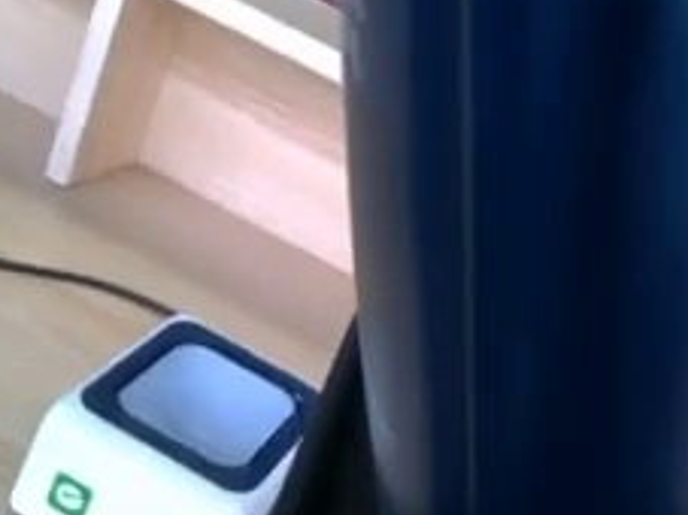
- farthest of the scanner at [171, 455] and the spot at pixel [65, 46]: the spot at pixel [65, 46]
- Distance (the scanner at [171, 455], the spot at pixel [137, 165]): 445 mm
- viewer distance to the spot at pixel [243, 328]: 636 mm
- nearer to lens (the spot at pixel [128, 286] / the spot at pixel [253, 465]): the spot at pixel [253, 465]
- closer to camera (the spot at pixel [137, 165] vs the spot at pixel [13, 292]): the spot at pixel [13, 292]
